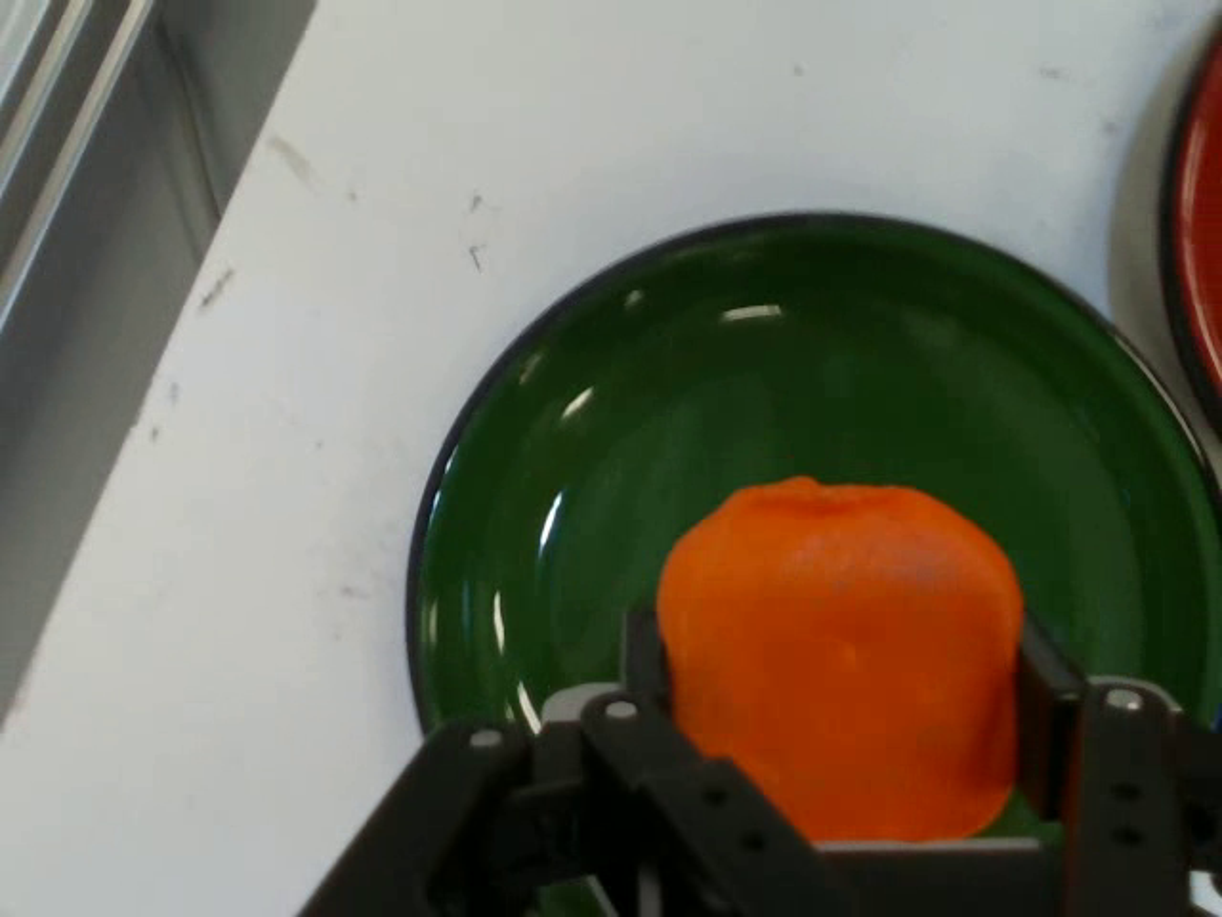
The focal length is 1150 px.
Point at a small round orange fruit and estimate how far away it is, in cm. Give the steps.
Pixel: (841, 648)
Edge pixels: (667, 660), (1016, 660)
Size in pixels = 1016 - 667 = 349 px
Real size ≈ 4.9 cm
Depth = focal length · real size / size in pixels = 1150 · 4.9 / 349 = 16.1 cm
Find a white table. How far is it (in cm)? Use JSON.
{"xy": [382, 230], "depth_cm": 39.8}
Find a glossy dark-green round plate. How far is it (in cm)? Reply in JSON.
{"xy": [573, 478], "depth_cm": 35.5}
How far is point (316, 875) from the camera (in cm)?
36.4
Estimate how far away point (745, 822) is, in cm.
10.4
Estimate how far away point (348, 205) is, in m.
0.404
